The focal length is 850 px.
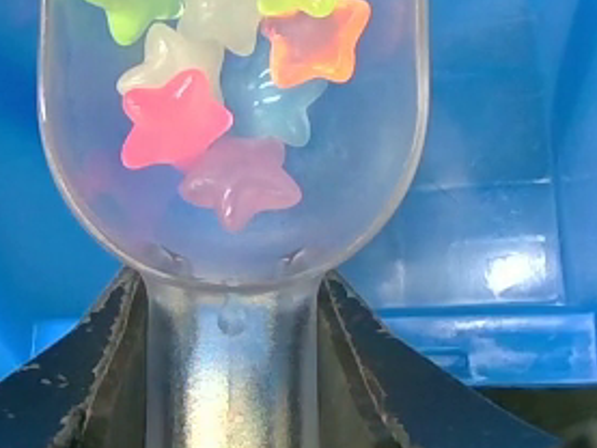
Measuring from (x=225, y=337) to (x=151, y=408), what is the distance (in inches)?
0.62

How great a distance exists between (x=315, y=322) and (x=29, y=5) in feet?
0.418

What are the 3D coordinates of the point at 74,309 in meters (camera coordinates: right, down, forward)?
(-0.058, 0.022, 0.218)

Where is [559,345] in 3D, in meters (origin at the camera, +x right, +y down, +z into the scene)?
(0.056, 0.026, 0.187)

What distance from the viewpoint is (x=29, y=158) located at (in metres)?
0.201

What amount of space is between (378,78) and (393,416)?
0.063m

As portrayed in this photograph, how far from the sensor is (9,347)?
7.52 inches

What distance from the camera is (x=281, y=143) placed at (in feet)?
0.424

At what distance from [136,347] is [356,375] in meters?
0.029

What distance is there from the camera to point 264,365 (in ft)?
0.419

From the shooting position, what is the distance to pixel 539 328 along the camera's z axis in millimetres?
187

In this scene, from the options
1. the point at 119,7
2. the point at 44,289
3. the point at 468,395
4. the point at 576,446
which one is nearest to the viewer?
the point at 576,446

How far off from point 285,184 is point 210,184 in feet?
0.038

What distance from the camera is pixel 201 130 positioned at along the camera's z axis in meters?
0.128

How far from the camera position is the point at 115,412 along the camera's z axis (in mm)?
87

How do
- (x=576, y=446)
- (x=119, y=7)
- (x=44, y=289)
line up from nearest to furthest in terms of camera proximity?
(x=576, y=446) < (x=119, y=7) < (x=44, y=289)

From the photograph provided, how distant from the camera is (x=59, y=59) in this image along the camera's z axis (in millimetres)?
129

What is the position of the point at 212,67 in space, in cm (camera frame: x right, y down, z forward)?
(-1.3, -2.4, 12.9)

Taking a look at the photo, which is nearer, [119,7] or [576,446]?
[576,446]

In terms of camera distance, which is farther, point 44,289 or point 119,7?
point 44,289

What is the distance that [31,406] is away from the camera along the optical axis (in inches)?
3.38

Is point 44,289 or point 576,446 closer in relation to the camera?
point 576,446
